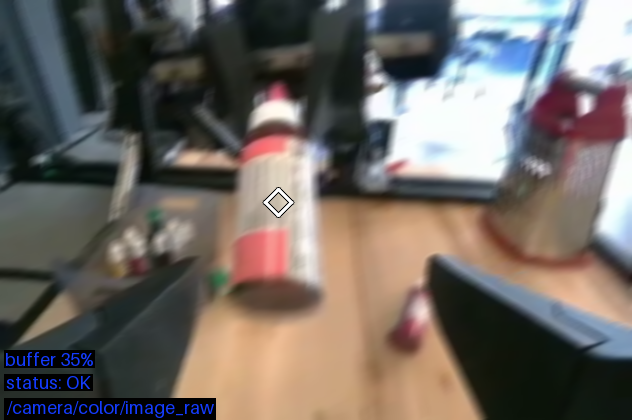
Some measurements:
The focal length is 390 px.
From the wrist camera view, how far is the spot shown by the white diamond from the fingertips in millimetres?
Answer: The gap between the jaw tips and the spot shown by the white diamond is about 45 millimetres.
